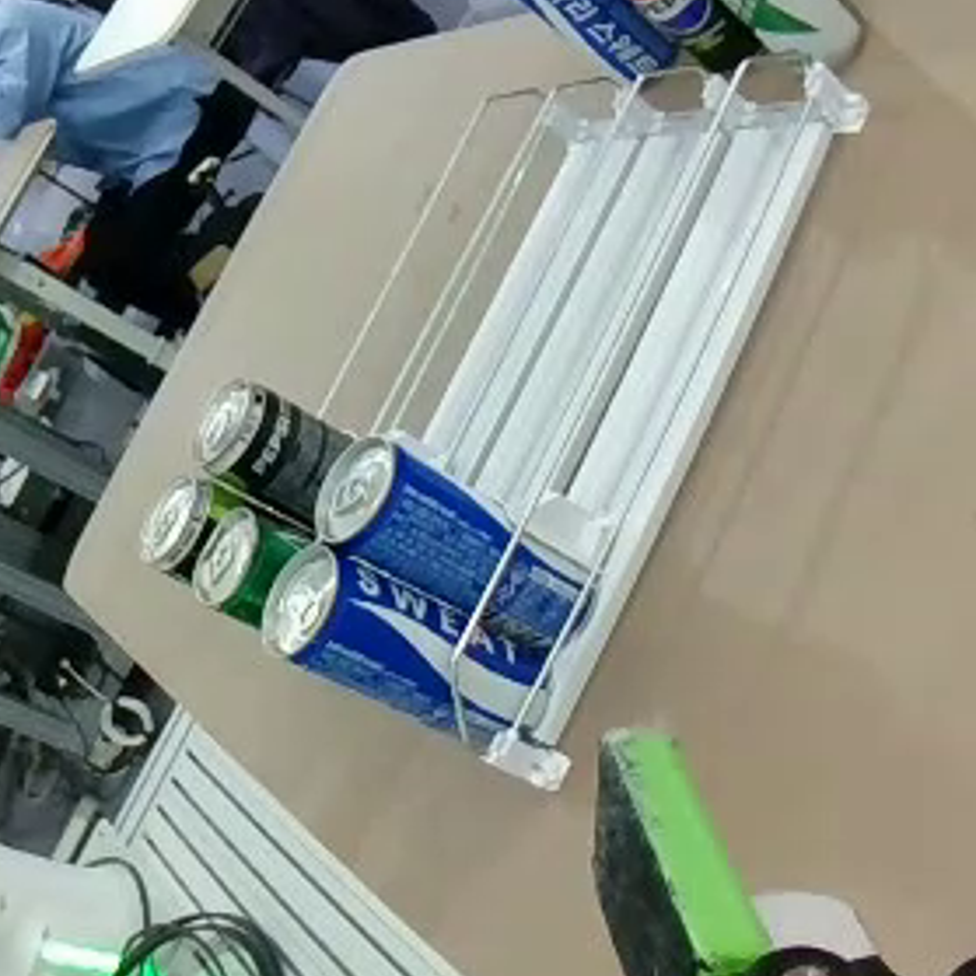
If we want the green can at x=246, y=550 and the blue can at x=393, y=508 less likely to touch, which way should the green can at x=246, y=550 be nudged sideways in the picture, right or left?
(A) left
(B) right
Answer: A
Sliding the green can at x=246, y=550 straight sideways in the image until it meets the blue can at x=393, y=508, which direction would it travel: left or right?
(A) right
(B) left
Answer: A
